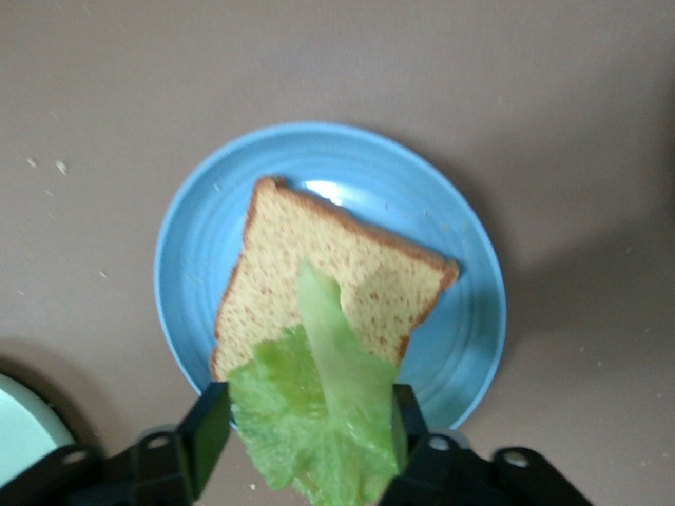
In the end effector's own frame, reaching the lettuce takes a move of 0.1 centimeters to the left, 0.2 centimeters up and 0.3 centimeters forward.
